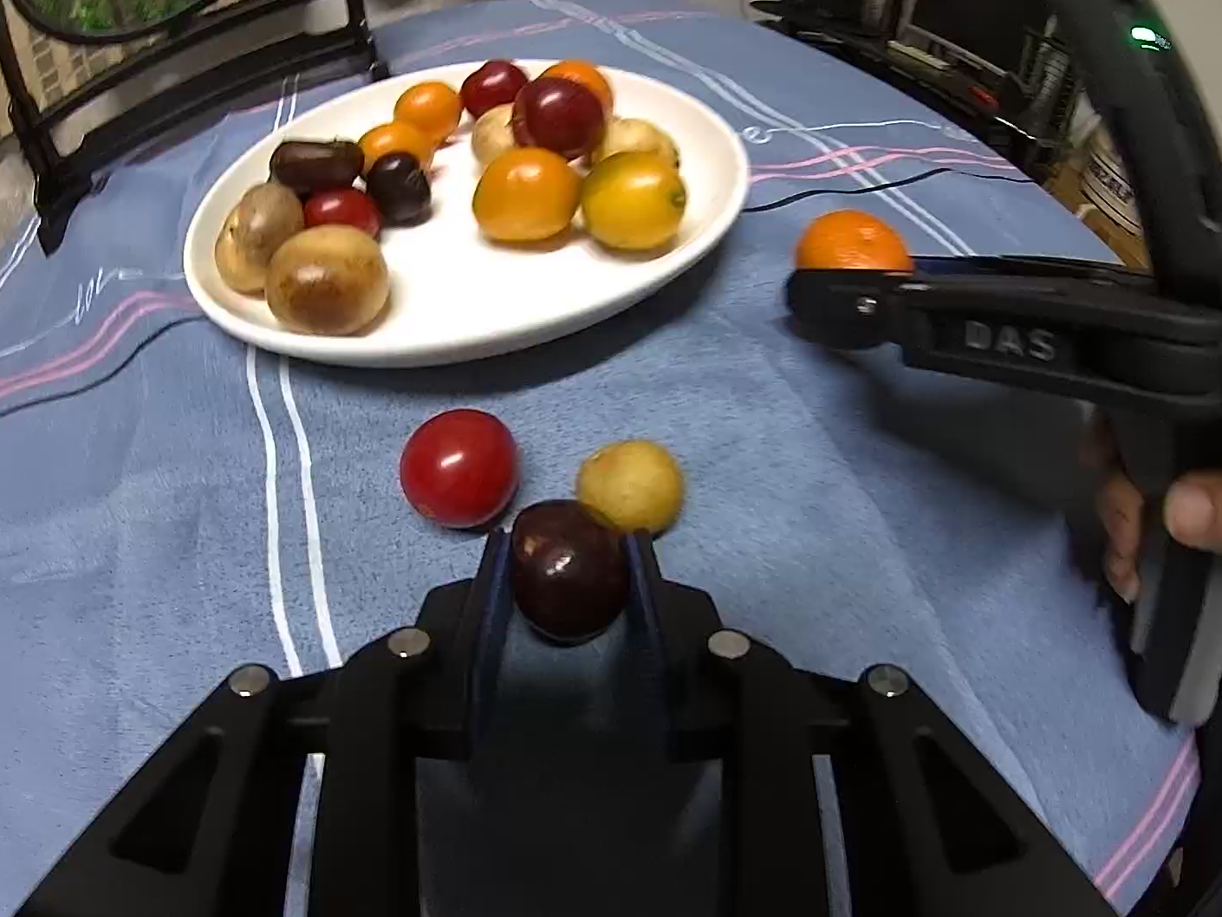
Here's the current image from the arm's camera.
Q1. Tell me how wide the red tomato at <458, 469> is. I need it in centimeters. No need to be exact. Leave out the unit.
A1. 3

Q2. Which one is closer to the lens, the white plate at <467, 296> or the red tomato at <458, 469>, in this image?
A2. red tomato

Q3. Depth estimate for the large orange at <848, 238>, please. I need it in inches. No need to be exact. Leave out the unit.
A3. 6

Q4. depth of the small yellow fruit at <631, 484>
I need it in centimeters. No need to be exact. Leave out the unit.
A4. 12

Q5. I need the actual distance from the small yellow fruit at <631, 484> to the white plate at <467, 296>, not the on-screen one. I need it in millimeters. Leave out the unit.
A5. 102

